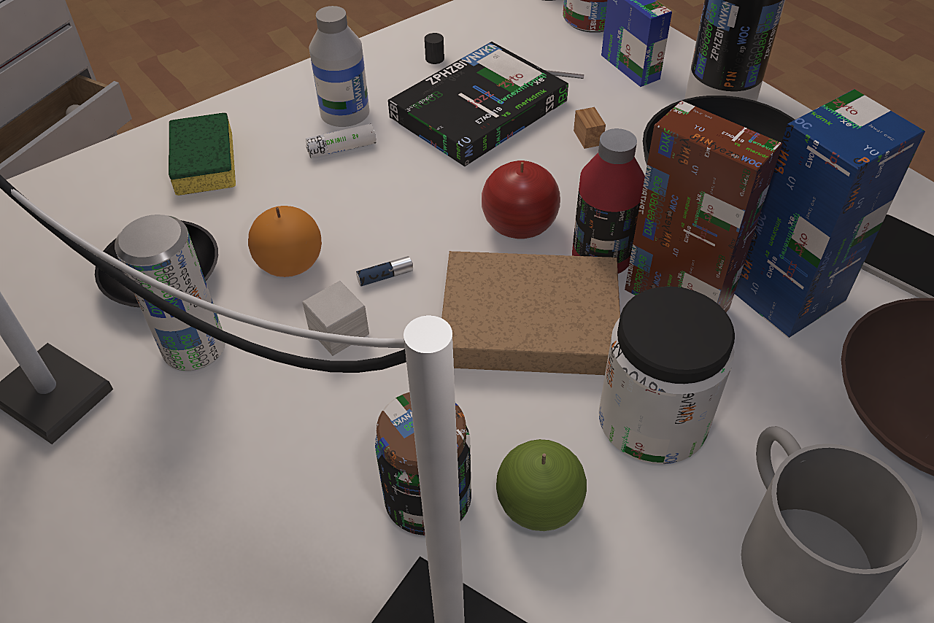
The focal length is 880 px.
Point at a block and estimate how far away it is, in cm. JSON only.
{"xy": [336, 314], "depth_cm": 72.1}
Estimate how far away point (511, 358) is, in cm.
71.4
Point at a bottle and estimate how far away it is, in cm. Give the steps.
Position in the image: (338, 69)
Edges: (312, 69), (364, 62)
Size in the image = sqrt((364 - 312)**2 + (69 - 62)**2) = 52 px
Real size ~ 5.3 cm
Distance = focal length * real size / size in the image = 880 * 5.3 / 52 = 89.7 cm
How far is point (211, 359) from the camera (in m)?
0.729
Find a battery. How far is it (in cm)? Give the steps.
Position in the image: (384, 271)
Edges: (358, 279), (412, 262)
Size in the image = sqrt((412 - 358)**2 + (279 - 262)**2) = 57 px
Real size ~ 5.1 cm
Distance = focal length * real size / size in the image = 880 * 5.1 / 57 = 78.7 cm
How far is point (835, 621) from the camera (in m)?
0.573
